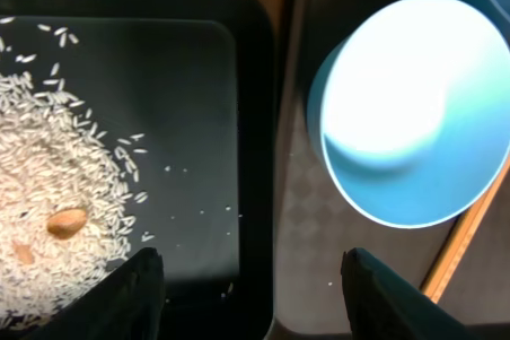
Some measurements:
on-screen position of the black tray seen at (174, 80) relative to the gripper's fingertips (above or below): above
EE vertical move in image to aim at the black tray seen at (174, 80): up
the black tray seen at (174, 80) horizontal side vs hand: left
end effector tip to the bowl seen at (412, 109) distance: 18.3 centimetres
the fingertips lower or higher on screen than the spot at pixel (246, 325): higher
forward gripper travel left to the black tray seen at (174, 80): 12.1 centimetres
